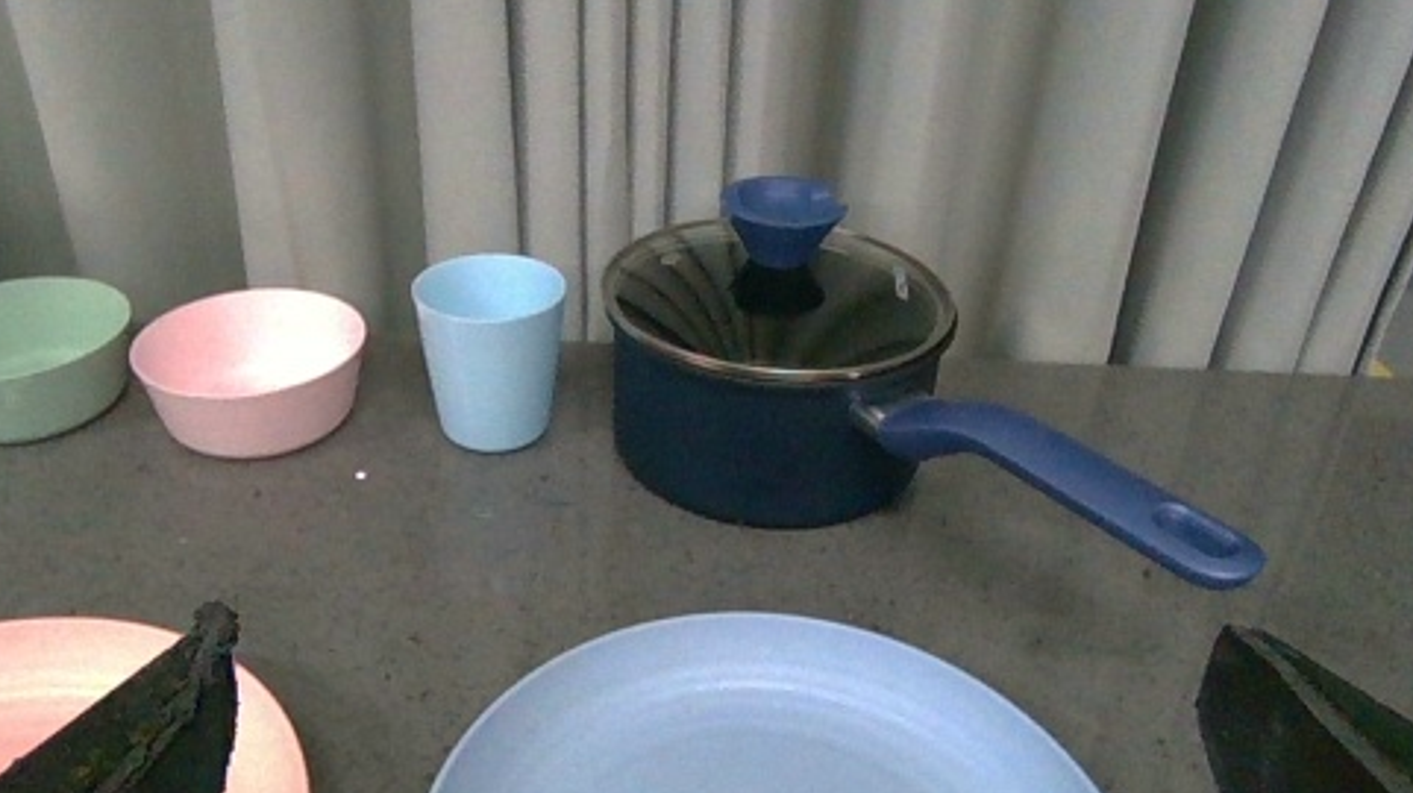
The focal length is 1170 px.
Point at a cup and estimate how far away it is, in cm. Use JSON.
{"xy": [489, 412], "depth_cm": 59.4}
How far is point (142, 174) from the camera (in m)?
0.698
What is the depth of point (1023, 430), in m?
0.442
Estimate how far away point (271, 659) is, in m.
0.472
